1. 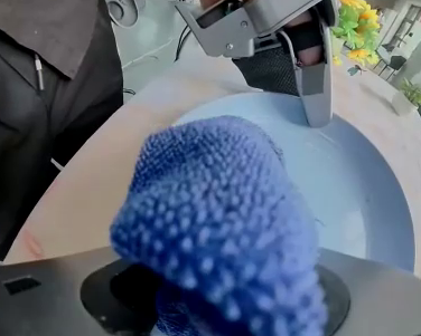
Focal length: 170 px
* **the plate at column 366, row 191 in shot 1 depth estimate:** 14.2 cm
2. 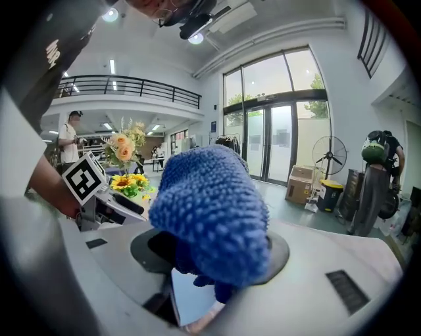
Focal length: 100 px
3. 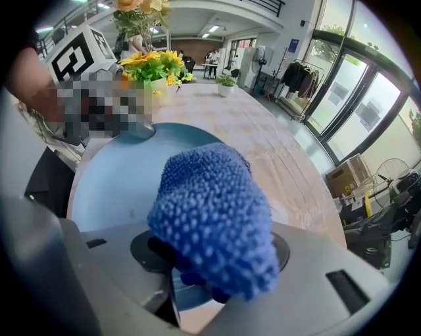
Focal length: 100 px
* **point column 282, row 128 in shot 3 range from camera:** 26.4 cm
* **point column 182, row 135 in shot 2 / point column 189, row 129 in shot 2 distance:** 92.8 cm
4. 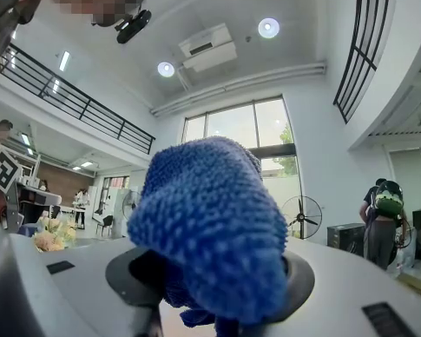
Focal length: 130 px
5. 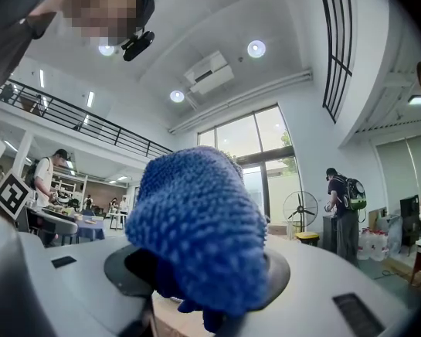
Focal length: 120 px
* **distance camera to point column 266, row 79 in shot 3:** 244.9 cm
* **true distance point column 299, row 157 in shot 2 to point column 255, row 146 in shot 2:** 135.7 cm
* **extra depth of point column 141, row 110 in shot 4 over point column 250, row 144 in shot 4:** 95.7 cm
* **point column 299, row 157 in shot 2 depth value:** 210.4 cm
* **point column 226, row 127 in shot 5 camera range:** 465.1 cm
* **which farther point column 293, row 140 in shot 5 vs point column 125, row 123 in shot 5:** point column 125, row 123 in shot 5
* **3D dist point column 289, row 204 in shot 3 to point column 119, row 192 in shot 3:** 25.8 cm
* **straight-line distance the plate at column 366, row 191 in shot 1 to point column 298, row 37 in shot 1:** 16.9 cm
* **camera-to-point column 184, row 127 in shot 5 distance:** 517.6 cm
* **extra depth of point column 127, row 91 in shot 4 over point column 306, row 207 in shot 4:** 165.8 cm
